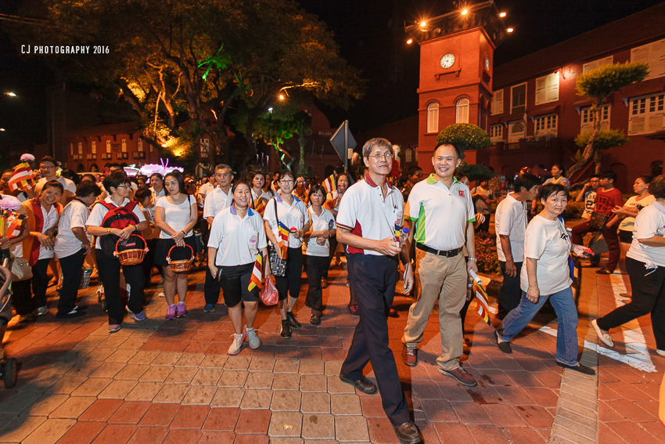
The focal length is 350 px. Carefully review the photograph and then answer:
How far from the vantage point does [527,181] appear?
4.29 meters

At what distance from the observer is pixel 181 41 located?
16.4m

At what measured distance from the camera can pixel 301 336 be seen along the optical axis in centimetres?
448

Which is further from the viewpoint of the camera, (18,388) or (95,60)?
(95,60)

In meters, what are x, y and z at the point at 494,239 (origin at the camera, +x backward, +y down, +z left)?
(-7.73, 0.38, -3.56)

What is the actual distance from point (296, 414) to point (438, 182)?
2465 mm

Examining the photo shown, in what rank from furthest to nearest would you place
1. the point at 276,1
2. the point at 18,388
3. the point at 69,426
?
1. the point at 276,1
2. the point at 18,388
3. the point at 69,426

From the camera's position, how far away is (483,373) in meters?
3.59

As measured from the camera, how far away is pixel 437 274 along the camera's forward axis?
11.1 ft

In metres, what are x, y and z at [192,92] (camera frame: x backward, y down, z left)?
(-18.03, -6.64, 7.18)

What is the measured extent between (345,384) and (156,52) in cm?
2013

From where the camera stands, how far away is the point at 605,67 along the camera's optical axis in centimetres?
1858

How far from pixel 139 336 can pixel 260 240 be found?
6.67 ft

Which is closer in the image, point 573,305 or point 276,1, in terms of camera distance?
point 573,305

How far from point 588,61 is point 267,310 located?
101 ft

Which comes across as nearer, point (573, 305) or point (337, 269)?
point (573, 305)

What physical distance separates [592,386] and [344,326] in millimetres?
2745

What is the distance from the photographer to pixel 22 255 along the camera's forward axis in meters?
4.58

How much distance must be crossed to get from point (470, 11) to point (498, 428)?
82.9 ft

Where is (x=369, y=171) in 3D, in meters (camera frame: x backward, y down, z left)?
(-3.09, -0.45, -0.33)

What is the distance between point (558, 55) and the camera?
27422 mm

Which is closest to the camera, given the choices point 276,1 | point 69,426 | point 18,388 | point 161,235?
point 69,426

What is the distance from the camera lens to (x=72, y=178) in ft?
23.7
